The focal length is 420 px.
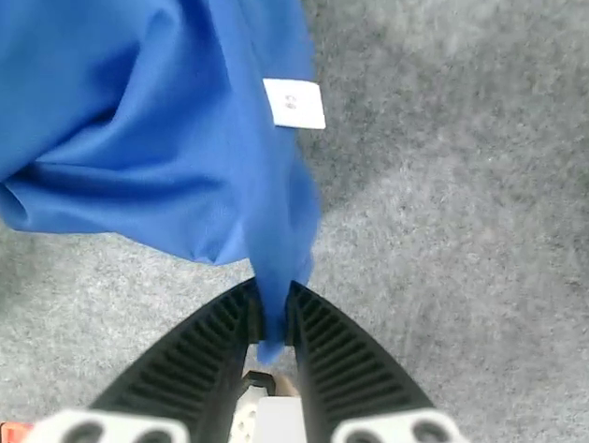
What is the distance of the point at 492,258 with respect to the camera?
0.221m

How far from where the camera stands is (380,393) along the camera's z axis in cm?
8.5

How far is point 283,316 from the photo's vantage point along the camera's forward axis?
135 mm

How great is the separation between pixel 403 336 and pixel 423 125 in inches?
4.54

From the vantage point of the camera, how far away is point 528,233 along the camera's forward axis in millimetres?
216

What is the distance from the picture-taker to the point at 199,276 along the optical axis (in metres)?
0.229

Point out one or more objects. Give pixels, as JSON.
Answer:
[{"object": "small white label", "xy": [294, 102]}]

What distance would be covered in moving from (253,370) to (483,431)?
0.473ft

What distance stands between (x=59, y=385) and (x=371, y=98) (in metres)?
0.236

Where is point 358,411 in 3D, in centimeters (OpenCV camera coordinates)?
(1.2, 3.7, 8.1)

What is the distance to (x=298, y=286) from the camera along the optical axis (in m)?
0.133

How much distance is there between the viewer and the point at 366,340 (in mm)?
102

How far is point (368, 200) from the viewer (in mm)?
214

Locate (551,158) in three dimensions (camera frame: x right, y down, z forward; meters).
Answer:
(0.125, -0.031, 0.204)

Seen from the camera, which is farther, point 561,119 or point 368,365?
point 561,119

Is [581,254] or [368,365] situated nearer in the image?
[368,365]

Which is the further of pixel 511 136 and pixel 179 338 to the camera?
pixel 511 136

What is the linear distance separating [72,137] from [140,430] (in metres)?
0.167
